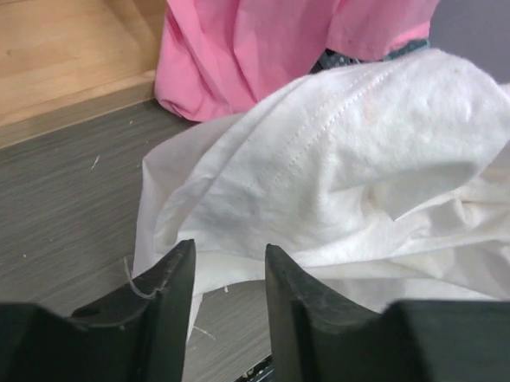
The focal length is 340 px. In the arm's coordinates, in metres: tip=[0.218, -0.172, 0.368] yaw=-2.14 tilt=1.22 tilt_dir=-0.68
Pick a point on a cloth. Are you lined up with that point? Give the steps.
Cloth: pixel (369, 169)
Spot straight below the gripper: (160, 298)
Gap right in the image ≈ 0.042 m
Gap up in the image ≈ 0.023 m
Image right, in the arm's axes = (cos(yaw), sin(yaw)) = (cos(-2.14), sin(-2.14)) = (-0.539, -0.842)
Image up, in the arm's axes = (-sin(yaw), cos(yaw)) = (0.842, -0.539)
Move = gap right × image right + gap up × image up = 0.042 × (-0.539, -0.842) + 0.023 × (0.842, -0.539) = (-0.003, -0.048) m
Goal = tip + move = (0.218, -0.172) + (-0.003, -0.048) = (0.215, -0.220) m
Length of the move = √((-0.003)² + (-0.048)²) = 0.048 m
Lined up (within 0.02 m)? 0.048 ≥ 0.02, so no
